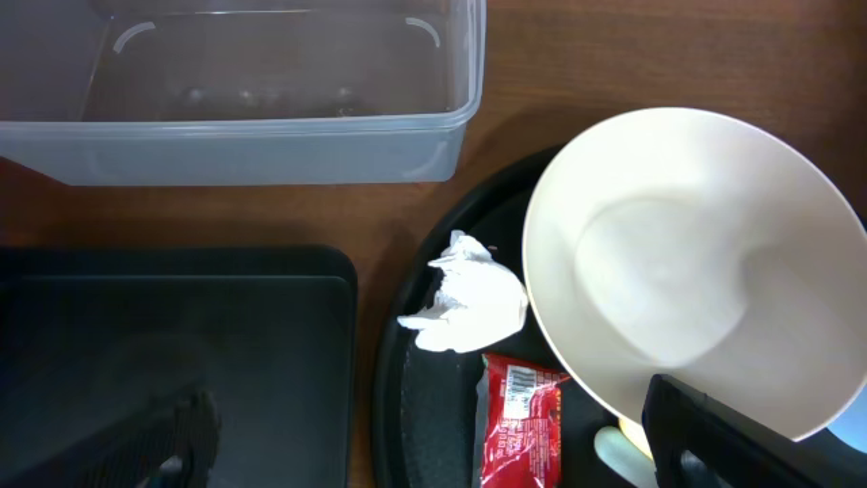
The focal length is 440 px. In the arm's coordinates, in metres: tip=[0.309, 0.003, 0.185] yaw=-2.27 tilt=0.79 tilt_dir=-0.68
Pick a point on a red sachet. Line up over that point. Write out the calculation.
Red sachet: at (519, 392)
Going straight down, the gripper lands at: (439, 400)
Offset right in the image ~ 0.049 m
Offset up in the image ~ 0.004 m
Image right, in the arm's axes = (cos(yaw), sin(yaw)) = (cos(-2.27), sin(-2.27)) = (-0.644, -0.765)
Image up, in the arm's axes = (-sin(yaw), cos(yaw)) = (0.765, -0.644)
Move = offset right * image right + offset up * image up = 0.049 * (-0.644, -0.765) + 0.004 * (0.765, -0.644) = (-0.028, -0.040) m
Target = tip + move = (0.309, 0.003) + (-0.028, -0.040) = (0.281, -0.037) m
Distance to move = sqrt((-0.028)**2 + (-0.040)**2) = 0.049 m
Lined up to begin with (within 0.02 m)? 0.049 >= 0.02, so no
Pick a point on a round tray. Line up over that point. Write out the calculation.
Round tray: at (426, 380)
Going straight down, the gripper lands at: (439, 400)
Offset right in the image ~ -0.008 m
Offset up in the image ~ 0.011 m
Image right, in the arm's axes = (cos(yaw), sin(yaw)) = (cos(-2.27), sin(-2.27)) = (-0.644, -0.765)
Image up, in the arm's axes = (-sin(yaw), cos(yaw)) = (0.765, -0.644)
Move = offset right * image right + offset up * image up = -0.008 * (-0.644, -0.765) + 0.011 * (0.765, -0.644) = (0.014, -0.001) m
Target = tip + move = (0.309, 0.003) + (0.014, -0.001) = (0.323, 0.002) m
Distance to move = sqrt(0.014**2 + (-0.001)**2) = 0.014 m
Lined up to begin with (within 0.02 m)? 0.014 < 0.02, so yes
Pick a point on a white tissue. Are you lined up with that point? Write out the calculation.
White tissue: at (477, 313)
Going straight down, the gripper lands at: (439, 400)
Offset right in the image ~ 0.023 m
Offset up in the image ~ 0.048 m
Image right, in the arm's axes = (cos(yaw), sin(yaw)) = (cos(-2.27), sin(-2.27)) = (-0.644, -0.765)
Image up, in the arm's axes = (-sin(yaw), cos(yaw)) = (0.765, -0.644)
Move = offset right * image right + offset up * image up = 0.023 * (-0.644, -0.765) + 0.048 * (0.765, -0.644) = (0.022, -0.049) m
Target = tip + move = (0.309, 0.003) + (0.022, -0.049) = (0.331, -0.046) m
Distance to move = sqrt(0.022**2 + (-0.049)**2) = 0.054 m
Lined up (within 0.02 m)? 0.054 >= 0.02, so no
